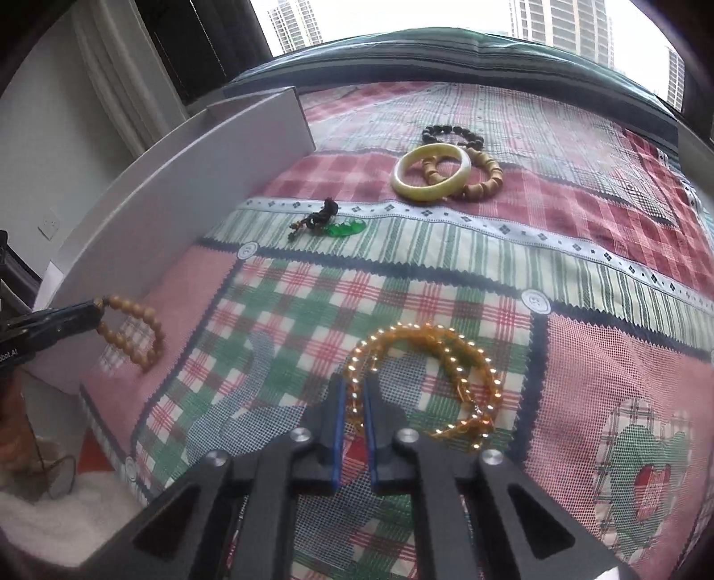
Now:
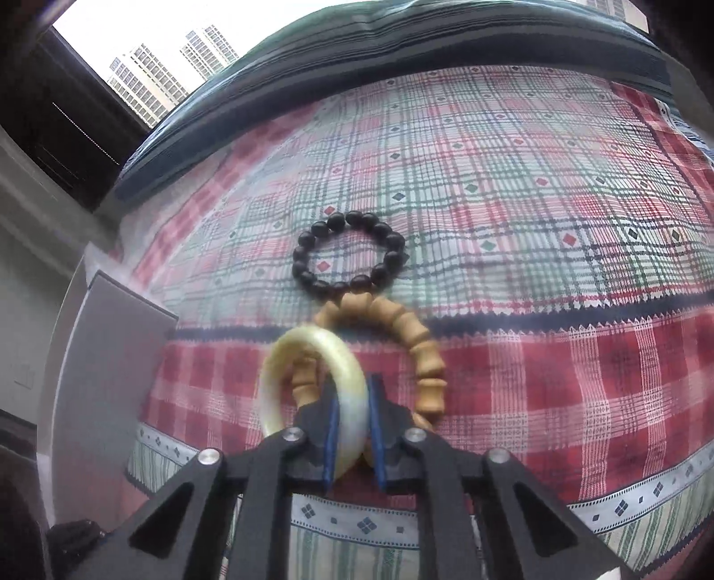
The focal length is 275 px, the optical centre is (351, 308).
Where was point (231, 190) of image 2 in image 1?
[361, 107]
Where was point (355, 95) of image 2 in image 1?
[458, 87]
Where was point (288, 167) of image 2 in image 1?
[411, 106]
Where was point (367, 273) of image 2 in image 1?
[463, 146]
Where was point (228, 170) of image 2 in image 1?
[354, 98]
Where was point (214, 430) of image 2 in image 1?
[348, 187]
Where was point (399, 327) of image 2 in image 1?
[481, 157]
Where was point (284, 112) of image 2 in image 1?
[404, 80]
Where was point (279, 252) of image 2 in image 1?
[409, 132]
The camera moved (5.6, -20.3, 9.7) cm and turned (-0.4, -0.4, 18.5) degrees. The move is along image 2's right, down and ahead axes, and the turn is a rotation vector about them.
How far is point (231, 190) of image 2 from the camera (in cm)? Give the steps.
Match in image 1: (361, 107)
Lens distortion: too large to triangulate
Estimated depth ≈ 29.6 cm
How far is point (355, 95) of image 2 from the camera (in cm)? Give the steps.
Match in image 1: (458, 87)
Lens distortion: too large to triangulate
Estimated depth ≈ 26.8 cm
